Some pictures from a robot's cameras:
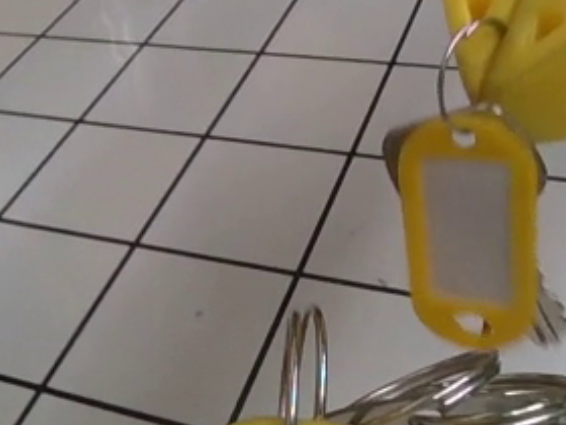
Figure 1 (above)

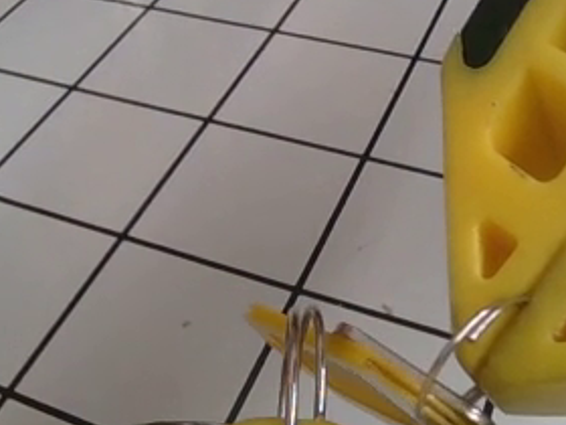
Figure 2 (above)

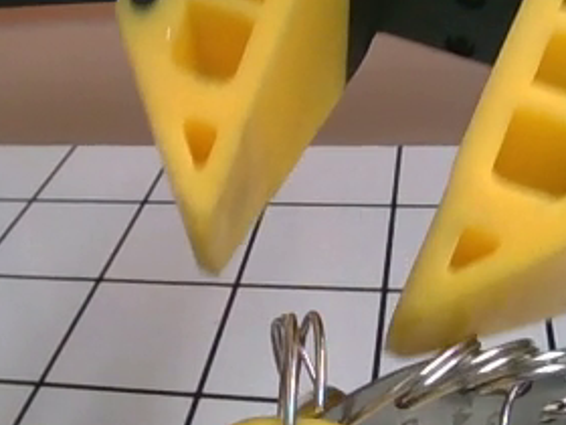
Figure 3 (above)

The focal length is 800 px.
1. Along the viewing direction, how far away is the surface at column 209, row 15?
11.3 cm or so.
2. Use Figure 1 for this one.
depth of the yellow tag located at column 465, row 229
Approximately 12.8 cm.
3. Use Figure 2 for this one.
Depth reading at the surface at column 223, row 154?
The depth is 46.2 cm.
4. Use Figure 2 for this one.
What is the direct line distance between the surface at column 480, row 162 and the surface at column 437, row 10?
Looks like 48.6 cm.
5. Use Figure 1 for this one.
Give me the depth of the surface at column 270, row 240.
44.8 cm.
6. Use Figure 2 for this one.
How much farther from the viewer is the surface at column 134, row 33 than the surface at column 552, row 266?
Something like 46.9 cm.
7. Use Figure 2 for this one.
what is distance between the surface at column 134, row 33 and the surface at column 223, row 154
approx 14.8 cm
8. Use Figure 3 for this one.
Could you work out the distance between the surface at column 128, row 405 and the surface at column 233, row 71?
The distance is about 37.8 cm.
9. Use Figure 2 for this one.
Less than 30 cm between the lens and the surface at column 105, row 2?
No.
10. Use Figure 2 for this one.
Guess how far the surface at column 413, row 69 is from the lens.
It's roughly 50.5 cm from the lens.
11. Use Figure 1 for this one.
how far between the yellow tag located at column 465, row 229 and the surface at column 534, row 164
It comes to 1.6 cm.
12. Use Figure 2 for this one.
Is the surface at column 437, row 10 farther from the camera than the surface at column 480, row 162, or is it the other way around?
I think the surface at column 437, row 10.
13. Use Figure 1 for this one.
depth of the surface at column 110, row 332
The surface at column 110, row 332 sits about 41.6 cm away.
